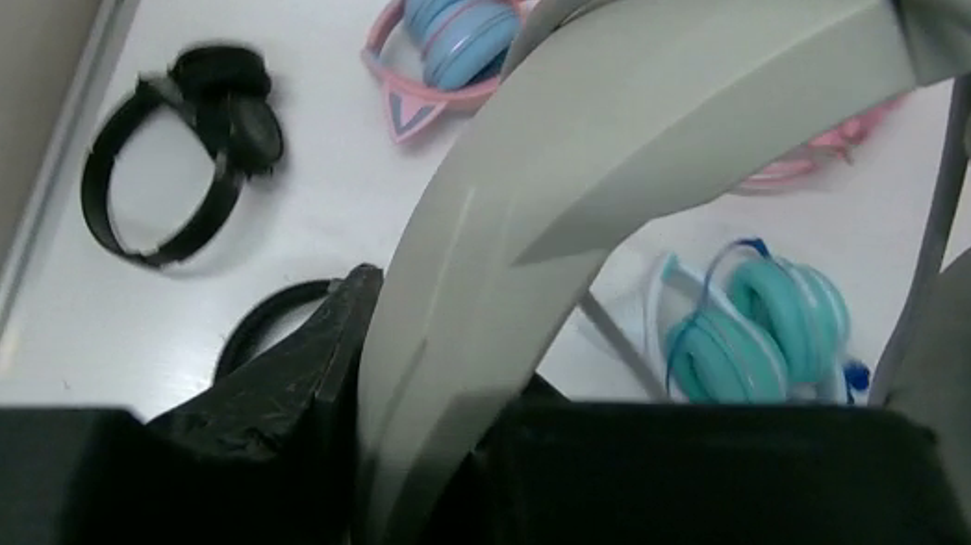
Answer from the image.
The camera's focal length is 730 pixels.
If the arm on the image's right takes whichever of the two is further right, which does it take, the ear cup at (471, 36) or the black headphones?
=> the ear cup
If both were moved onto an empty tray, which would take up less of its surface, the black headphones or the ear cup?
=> the ear cup
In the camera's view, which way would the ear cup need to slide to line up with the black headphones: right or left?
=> left
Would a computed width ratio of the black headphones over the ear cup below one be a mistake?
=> yes
